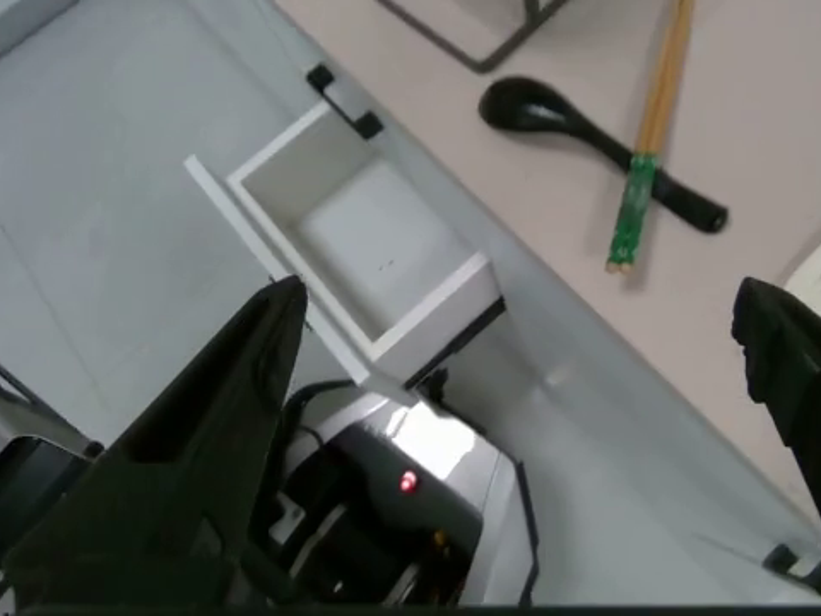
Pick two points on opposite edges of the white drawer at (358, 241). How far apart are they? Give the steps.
True size ~ 34.4 cm
Edges: (276, 138), (443, 348)
Size in the image = sqrt((443 - 276)**2 + (348 - 138)**2) = 268 px
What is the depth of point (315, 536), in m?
0.867
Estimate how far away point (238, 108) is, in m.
1.344
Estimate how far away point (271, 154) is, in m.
0.705
